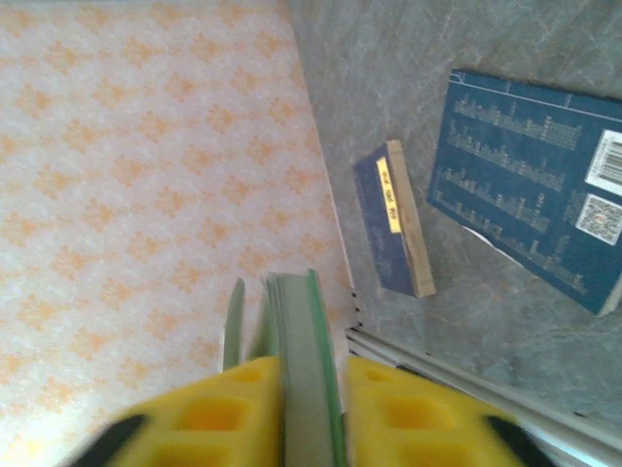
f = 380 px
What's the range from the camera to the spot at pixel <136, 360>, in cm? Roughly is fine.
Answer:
67 cm, roughly.
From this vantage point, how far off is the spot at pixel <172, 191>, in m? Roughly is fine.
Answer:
0.71 m.
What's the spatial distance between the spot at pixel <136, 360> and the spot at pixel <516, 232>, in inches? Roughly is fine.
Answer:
It comes to 25 in.
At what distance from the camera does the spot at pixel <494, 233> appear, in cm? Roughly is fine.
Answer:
32 cm or so.
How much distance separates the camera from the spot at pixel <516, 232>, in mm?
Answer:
295 mm from the camera.
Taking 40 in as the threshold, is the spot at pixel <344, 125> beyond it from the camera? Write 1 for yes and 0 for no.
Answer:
0
